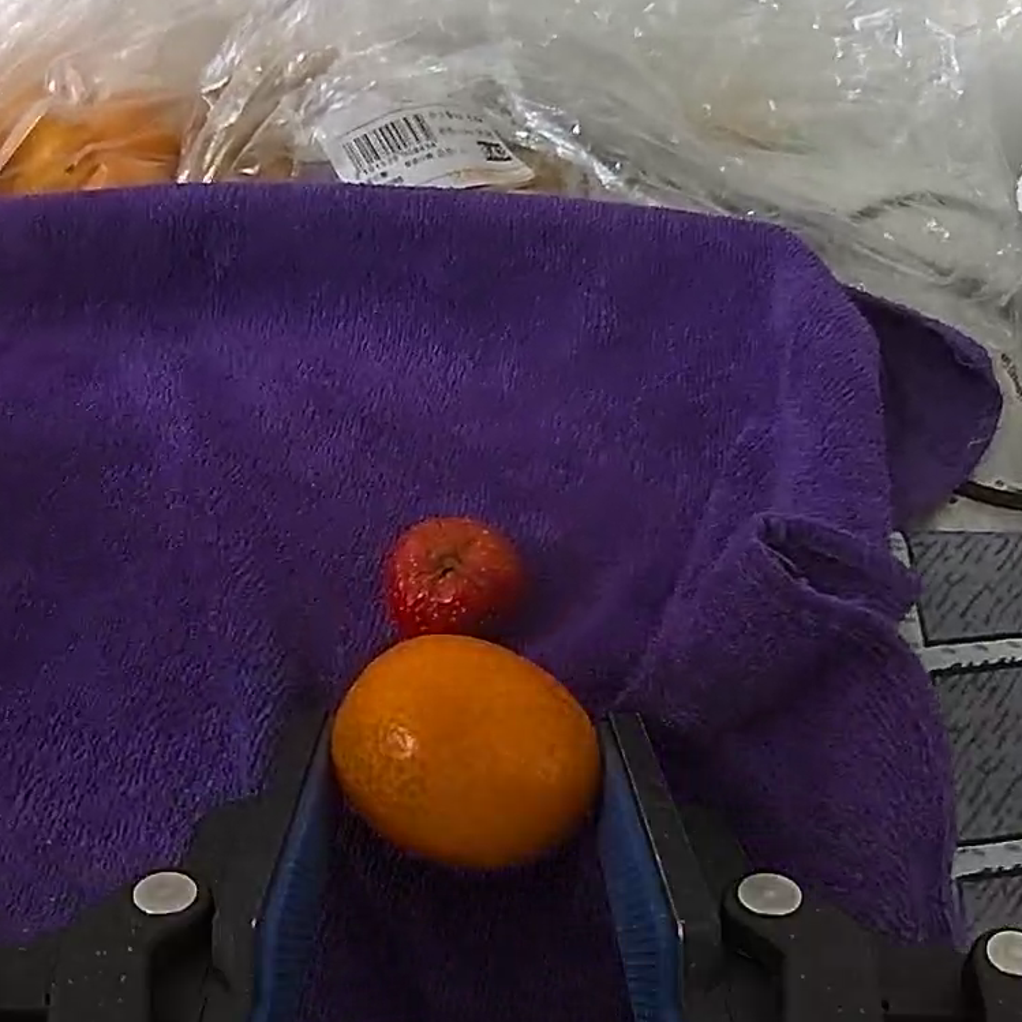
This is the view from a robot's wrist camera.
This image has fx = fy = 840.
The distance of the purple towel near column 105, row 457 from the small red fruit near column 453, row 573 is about 9.2cm.
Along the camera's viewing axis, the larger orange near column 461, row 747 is 10.3cm out.
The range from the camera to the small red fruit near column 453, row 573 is 13.2cm.
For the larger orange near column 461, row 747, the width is 3.5cm.
